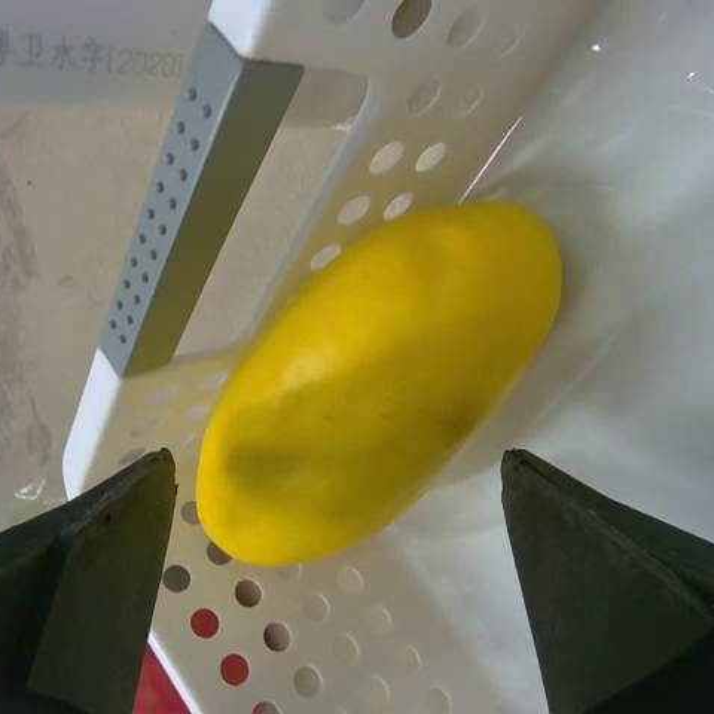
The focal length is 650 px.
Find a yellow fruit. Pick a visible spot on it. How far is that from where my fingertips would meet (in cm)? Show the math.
Where the fingertips would meet: at (338, 480), depth ≈ 14.8 cm
Yellow fruit: at (388, 357), depth ≈ 12.9 cm
Ahead = object depth - fingertip depth = 12.9 - 14.8 = -1.9 cm
Right of the fingertips ≈ 1.0 cm
Down from the fingertips ≈ -2.8 cm
Total distance = √(ahead² + right² + down²) = √((-1.9)² + 1.0² + (-2.8)²) = 3.5 cm
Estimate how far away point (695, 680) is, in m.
0.069
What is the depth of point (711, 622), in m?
0.066
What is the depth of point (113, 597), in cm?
11.0
